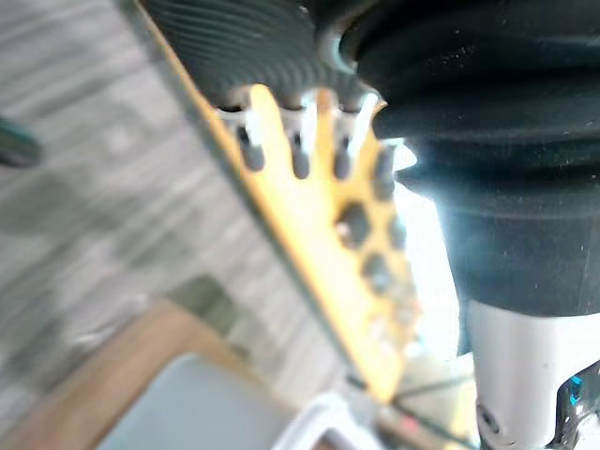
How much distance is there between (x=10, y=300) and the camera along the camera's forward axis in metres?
0.435

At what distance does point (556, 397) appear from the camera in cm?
7.4

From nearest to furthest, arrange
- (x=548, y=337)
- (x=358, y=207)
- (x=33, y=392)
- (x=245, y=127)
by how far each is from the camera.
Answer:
(x=548, y=337)
(x=245, y=127)
(x=33, y=392)
(x=358, y=207)

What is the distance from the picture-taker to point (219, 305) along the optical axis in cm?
73.2

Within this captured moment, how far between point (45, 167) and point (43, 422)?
0.415m

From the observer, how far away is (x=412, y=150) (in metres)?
0.073

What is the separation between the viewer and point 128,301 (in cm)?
56.7

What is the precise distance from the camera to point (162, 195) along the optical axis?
59.7cm

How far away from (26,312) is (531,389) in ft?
2.119

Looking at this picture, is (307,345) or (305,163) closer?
(305,163)

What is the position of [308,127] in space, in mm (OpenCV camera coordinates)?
(-1, -55, 150)

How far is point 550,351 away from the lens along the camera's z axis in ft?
0.210

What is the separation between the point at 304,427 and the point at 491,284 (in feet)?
1.080

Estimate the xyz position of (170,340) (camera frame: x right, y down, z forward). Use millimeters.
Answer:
(-254, 197, 509)

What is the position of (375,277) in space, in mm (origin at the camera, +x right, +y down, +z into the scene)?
(188, 131, 821)

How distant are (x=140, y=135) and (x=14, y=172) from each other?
0.200m

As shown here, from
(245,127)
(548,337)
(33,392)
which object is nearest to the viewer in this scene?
(548,337)

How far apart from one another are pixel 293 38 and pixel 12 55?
59.5cm

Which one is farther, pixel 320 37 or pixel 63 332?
pixel 63 332

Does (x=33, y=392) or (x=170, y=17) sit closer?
(x=170, y=17)

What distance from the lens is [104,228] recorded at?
0.524 m

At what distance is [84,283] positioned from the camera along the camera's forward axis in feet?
1.668

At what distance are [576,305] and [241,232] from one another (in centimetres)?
74.0
